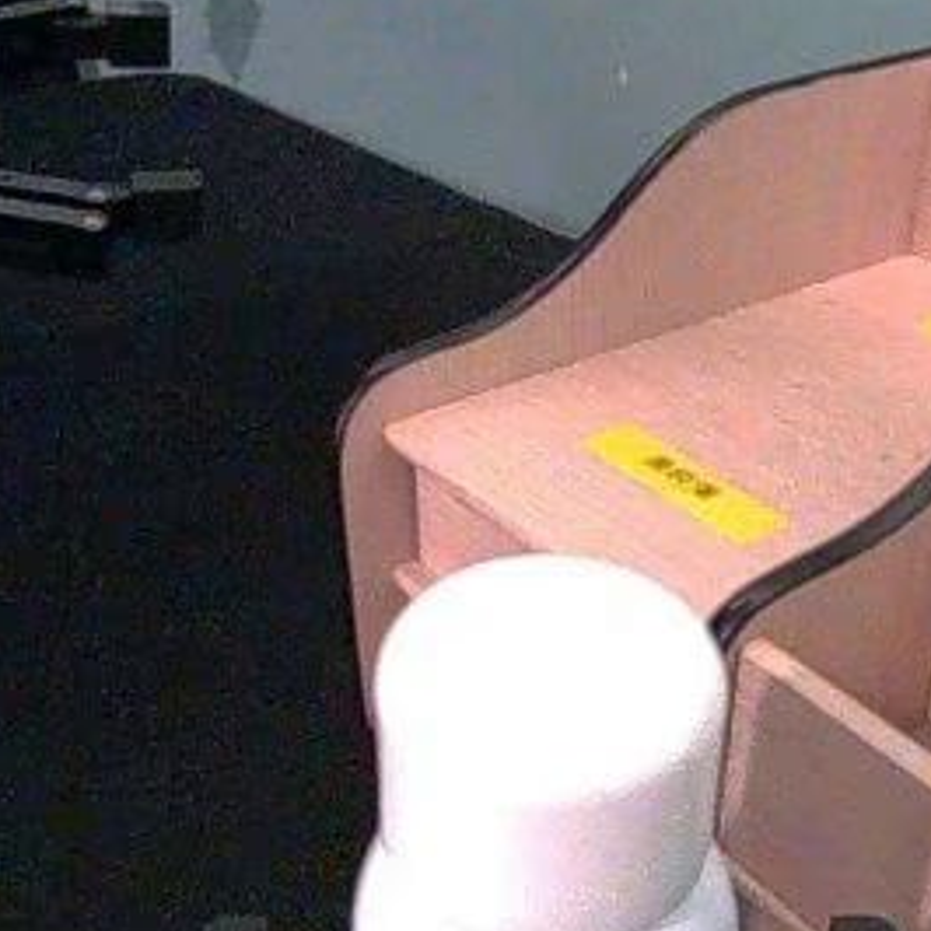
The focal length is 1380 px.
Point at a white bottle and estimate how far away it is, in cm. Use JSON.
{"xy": [544, 904], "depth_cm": 13.2}
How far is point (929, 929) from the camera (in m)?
0.208
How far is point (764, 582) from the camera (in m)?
0.229
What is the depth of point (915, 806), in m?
0.202
